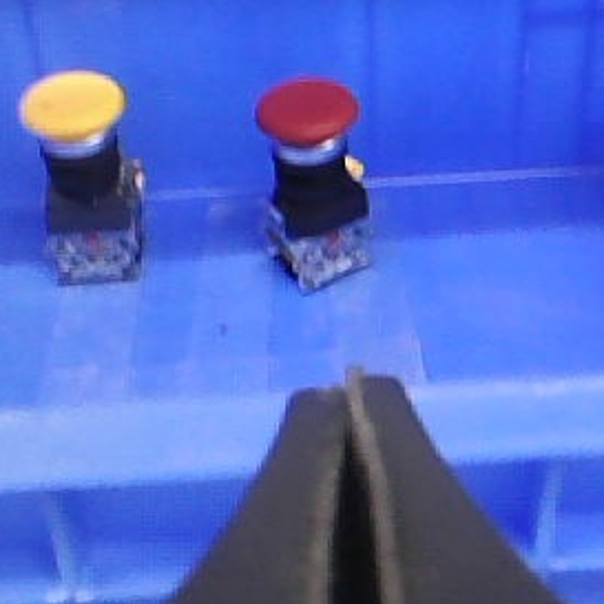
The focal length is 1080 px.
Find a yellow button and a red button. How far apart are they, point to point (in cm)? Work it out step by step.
Yellow button: pixel (71, 105), depth ≈ 39.1 cm
Red button: pixel (302, 113), depth ≈ 38.5 cm
Difference in the image plane ≈ 8.3 cm
Depth difference = 39.1 - 38.5 = 0.6 cm
Total distance = sqrt(difference in the image plane^2 + depth difference^2) = sqrt(8.3^2 + 0.6^2) = 8.3 cm
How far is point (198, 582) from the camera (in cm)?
7.8
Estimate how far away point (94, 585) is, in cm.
16.2
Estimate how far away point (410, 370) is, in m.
0.376
